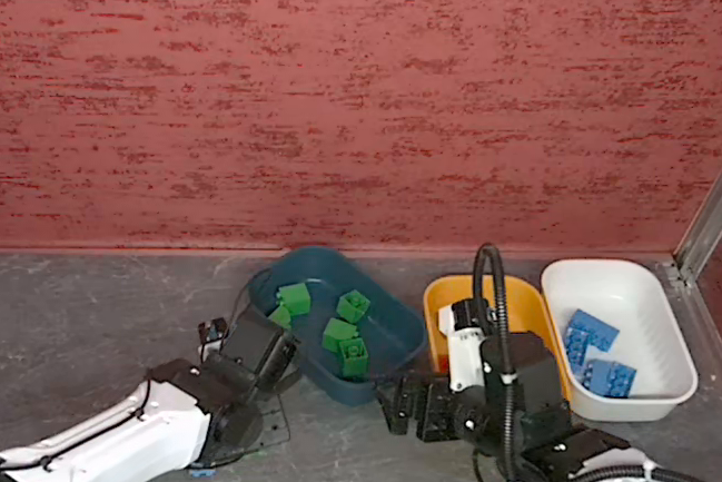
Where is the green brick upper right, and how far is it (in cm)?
(339, 335), 110.6 cm
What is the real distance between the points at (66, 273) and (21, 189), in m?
0.137
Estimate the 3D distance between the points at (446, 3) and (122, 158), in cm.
47.7
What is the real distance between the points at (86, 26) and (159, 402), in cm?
56.2
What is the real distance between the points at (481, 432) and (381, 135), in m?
0.490
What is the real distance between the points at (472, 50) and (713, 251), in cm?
53.3
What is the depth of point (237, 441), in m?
0.709
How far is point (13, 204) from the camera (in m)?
1.204
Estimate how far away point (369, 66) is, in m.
1.015
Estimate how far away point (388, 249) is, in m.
1.263
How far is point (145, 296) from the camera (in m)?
1.199
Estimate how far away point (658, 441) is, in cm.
103.8
